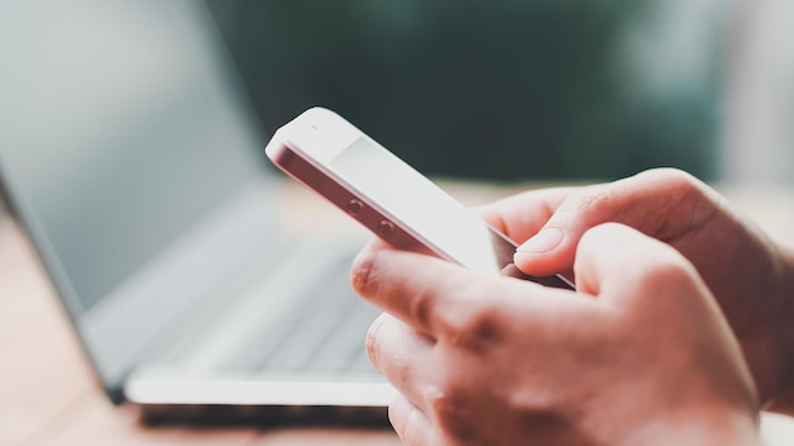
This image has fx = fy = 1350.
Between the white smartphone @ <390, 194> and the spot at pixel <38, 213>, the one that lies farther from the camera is the spot at pixel <38, 213>.
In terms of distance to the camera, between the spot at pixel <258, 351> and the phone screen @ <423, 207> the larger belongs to the spot at pixel <258, 351>.
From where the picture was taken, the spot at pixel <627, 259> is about 35.3 cm away.
